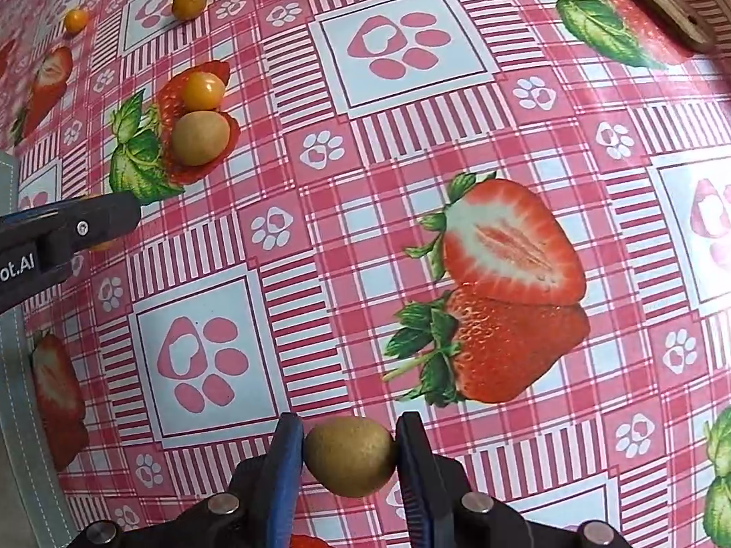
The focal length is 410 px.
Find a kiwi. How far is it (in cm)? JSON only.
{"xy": [348, 452], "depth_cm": 10.7}
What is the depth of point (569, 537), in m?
0.066
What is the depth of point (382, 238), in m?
0.161
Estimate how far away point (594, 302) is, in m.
0.141
